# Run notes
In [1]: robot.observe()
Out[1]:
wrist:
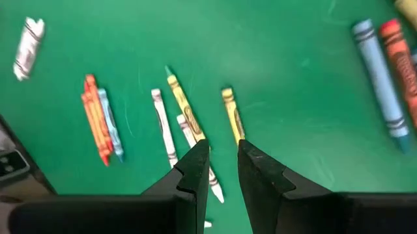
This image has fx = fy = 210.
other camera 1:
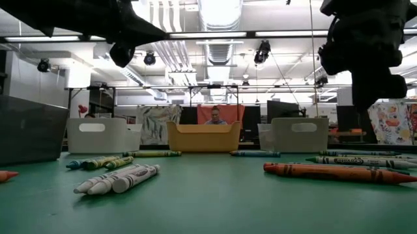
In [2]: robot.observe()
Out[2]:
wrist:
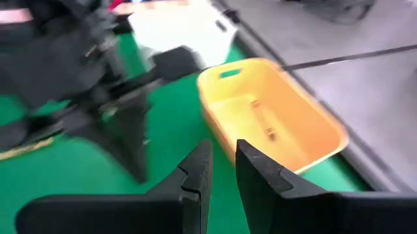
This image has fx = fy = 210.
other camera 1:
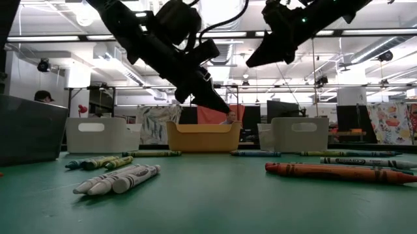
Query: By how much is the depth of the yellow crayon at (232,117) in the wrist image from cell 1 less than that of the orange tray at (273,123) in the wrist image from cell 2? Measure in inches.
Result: 8.0 inches
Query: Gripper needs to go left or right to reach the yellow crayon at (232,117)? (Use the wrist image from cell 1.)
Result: right
